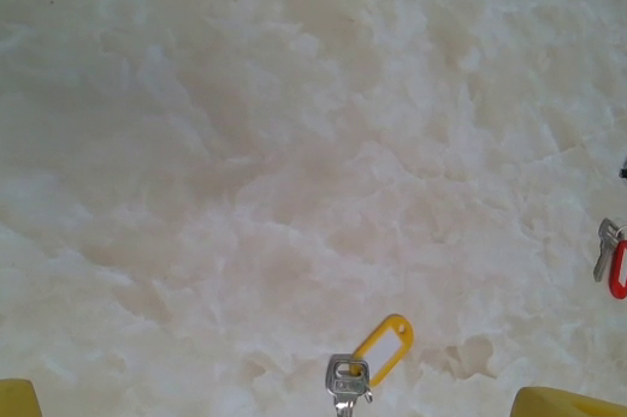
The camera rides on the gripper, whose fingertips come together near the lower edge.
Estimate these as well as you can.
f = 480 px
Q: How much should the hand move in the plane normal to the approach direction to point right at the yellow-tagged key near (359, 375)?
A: Right: 4.7 centimeters / down: 11.3 centimeters
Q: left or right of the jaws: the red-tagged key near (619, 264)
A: Right
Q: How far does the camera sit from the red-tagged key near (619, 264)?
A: 37.2 centimeters
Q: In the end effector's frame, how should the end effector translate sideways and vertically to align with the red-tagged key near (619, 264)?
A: Right: 27.4 centimeters / down: 11.3 centimeters
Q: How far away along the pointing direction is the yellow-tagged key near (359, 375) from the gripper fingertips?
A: 13.2 centimeters
